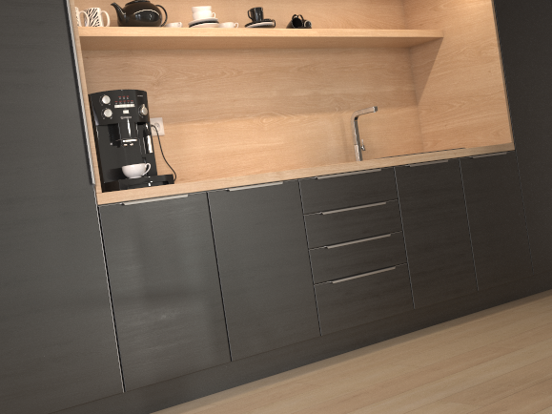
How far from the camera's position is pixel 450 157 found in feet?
14.4

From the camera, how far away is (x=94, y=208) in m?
3.03

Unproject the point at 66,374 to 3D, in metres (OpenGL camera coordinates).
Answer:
(-0.73, -0.59, -2.90)

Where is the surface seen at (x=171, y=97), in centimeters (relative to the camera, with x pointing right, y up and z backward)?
(-50, 52, -401)

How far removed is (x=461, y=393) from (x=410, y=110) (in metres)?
2.54

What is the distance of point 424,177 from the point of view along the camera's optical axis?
13.9 ft

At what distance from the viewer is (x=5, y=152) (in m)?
2.82

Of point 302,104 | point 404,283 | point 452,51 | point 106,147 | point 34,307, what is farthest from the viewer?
point 452,51

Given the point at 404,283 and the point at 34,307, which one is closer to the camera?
the point at 34,307

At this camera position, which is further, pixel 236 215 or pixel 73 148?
pixel 236 215

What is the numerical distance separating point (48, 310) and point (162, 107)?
1.40m

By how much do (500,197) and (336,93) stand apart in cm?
105

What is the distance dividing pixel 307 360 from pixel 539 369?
999mm

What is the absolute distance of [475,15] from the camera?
190 inches

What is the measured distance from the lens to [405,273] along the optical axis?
4.10 meters

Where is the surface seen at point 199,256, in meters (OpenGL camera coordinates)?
(-0.30, -0.19, -3.32)

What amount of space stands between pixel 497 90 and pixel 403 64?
2.02 ft

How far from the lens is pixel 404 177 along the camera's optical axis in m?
4.15

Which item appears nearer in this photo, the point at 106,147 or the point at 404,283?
the point at 106,147

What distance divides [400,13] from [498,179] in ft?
4.00

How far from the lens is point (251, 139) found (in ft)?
14.2

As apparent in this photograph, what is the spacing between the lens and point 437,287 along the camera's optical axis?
4.24 metres

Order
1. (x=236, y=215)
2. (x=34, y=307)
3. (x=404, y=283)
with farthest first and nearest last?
(x=404, y=283), (x=236, y=215), (x=34, y=307)
